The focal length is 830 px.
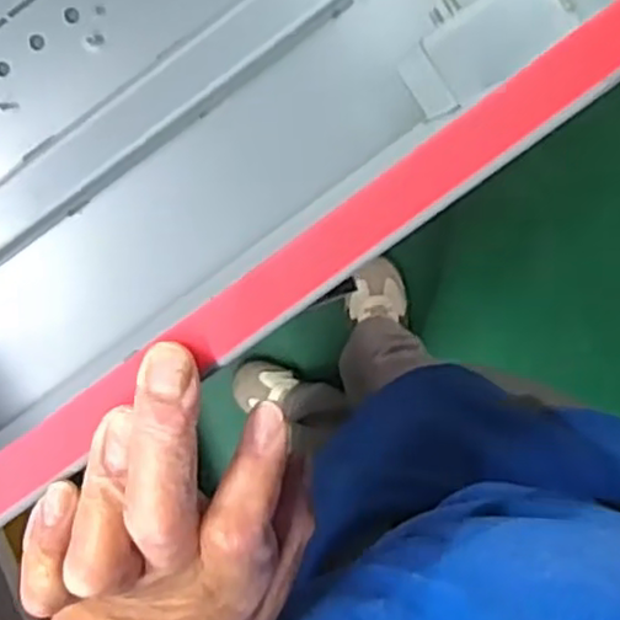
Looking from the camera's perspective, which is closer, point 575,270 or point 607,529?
point 607,529

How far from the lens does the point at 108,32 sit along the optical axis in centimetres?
52.1

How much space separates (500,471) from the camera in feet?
1.493

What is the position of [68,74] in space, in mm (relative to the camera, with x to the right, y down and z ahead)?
(-153, -148, 519)

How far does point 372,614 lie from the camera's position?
0.971 feet

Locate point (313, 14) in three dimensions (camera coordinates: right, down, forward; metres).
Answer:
(0.001, -0.183, 0.519)

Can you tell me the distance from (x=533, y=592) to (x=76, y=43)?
419 mm

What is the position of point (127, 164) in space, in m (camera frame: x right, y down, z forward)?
(-0.117, -0.093, 0.527)

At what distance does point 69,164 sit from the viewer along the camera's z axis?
1.718 ft

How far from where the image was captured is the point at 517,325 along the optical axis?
1235 millimetres

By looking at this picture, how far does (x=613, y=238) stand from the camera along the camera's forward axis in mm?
1229

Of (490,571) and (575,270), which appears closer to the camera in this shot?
(490,571)

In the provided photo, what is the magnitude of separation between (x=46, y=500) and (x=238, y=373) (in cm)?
100.8

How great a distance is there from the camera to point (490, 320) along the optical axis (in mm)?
1238

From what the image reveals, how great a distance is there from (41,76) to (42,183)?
0.067 metres

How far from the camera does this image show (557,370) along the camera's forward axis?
1247 millimetres

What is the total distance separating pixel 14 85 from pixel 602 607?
0.448 metres

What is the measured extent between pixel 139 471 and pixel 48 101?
36.5 centimetres

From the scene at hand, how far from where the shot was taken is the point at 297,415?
1.190 m

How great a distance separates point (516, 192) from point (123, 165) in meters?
0.784
